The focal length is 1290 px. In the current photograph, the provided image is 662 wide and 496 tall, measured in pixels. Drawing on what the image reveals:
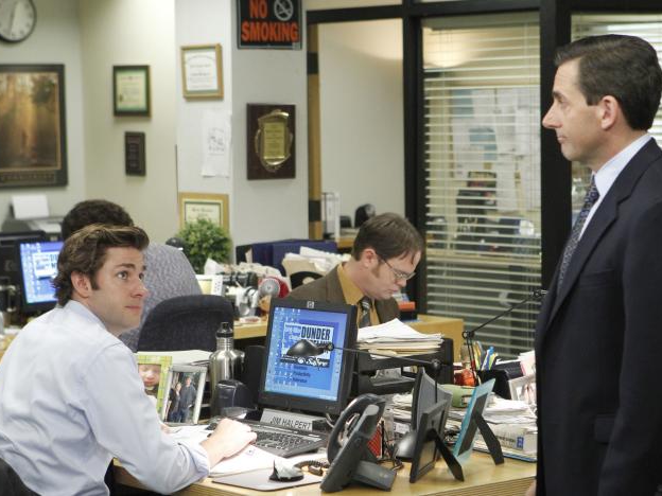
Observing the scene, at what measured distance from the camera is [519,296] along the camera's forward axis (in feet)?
22.7

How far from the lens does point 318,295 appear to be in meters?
4.43

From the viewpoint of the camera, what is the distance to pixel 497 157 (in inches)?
275

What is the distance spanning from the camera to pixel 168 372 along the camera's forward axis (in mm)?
3856

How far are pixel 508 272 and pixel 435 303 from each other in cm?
58

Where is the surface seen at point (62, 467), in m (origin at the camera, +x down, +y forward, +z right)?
(0.54, 3.15, -0.65)

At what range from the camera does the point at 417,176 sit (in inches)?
288

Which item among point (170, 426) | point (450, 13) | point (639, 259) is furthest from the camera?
point (450, 13)

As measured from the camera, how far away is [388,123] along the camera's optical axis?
31.6ft

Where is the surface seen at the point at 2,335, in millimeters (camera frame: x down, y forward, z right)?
(385, 5690, -1442)

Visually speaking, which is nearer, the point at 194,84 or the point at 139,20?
the point at 194,84

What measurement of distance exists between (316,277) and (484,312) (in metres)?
1.09

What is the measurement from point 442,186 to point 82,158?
3863 millimetres

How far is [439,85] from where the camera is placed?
7223 millimetres

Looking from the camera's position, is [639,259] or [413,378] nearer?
[639,259]

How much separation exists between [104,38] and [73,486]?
23.3 feet

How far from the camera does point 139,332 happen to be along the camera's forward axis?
4971 mm

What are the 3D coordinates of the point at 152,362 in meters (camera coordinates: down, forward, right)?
(0.34, 3.86, -0.53)

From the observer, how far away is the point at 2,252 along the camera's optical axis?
6597 millimetres

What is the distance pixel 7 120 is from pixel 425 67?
3.83 m

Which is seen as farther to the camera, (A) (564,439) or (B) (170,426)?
(B) (170,426)

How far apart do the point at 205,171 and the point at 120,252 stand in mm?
4287

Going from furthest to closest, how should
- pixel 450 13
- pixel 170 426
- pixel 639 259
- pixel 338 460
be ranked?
pixel 450 13, pixel 170 426, pixel 338 460, pixel 639 259
